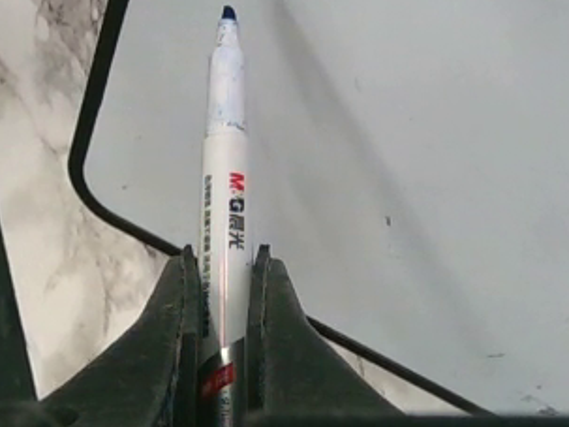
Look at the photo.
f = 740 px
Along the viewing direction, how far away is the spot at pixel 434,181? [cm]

Around 21.7 cm.

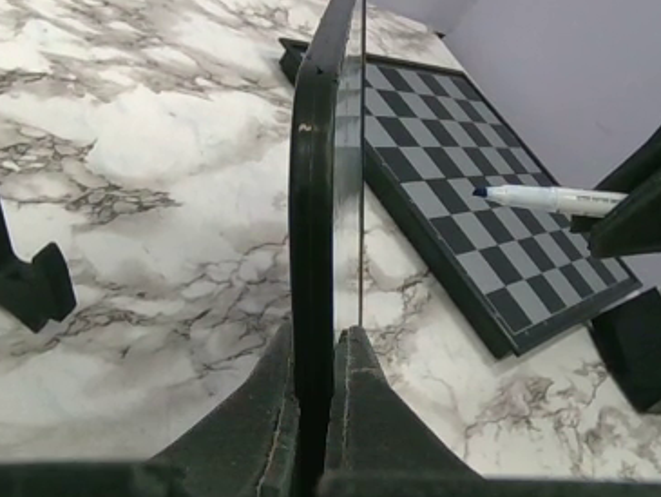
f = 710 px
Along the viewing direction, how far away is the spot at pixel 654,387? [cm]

Around 57.0 cm.

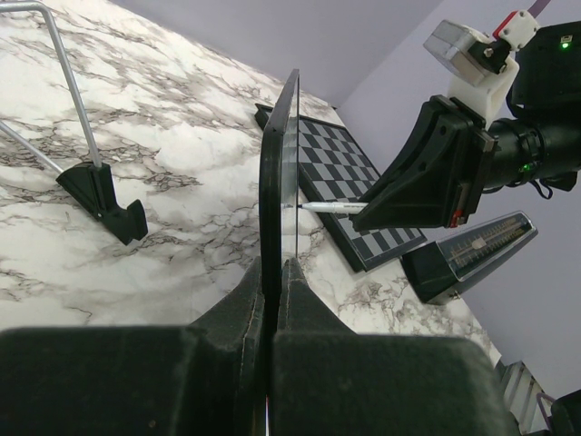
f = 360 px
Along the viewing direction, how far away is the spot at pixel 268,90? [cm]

Around 70.5 cm.

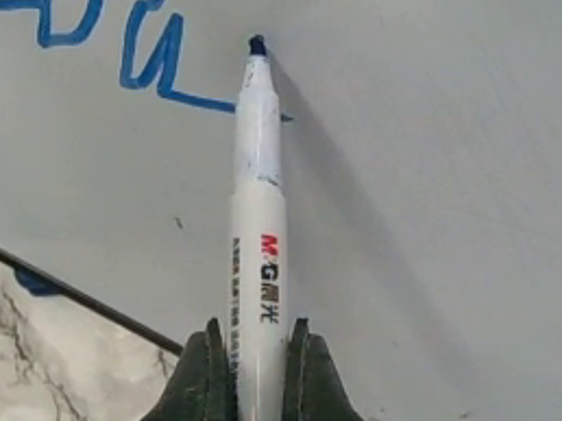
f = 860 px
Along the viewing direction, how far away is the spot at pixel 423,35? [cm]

Around 15.0 cm.

